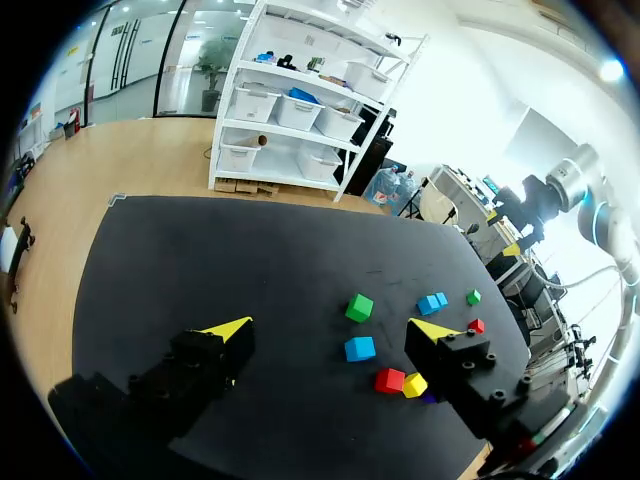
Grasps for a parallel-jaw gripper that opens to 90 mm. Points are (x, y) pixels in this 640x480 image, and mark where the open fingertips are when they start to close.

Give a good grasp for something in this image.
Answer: [[378, 365], [394, 399]]

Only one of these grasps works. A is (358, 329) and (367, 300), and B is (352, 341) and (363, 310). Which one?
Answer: A

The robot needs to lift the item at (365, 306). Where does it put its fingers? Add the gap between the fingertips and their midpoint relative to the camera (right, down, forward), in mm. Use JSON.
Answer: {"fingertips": [[341, 303], [370, 317]], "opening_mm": 54, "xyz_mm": [42, 106, 324]}

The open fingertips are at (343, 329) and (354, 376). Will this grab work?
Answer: Yes

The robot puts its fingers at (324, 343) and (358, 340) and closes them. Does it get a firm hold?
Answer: No

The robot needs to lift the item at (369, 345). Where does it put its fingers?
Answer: [[333, 348], [377, 356]]

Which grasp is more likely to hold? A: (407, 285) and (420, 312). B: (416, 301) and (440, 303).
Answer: B

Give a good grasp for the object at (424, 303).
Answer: [[425, 295], [435, 316]]

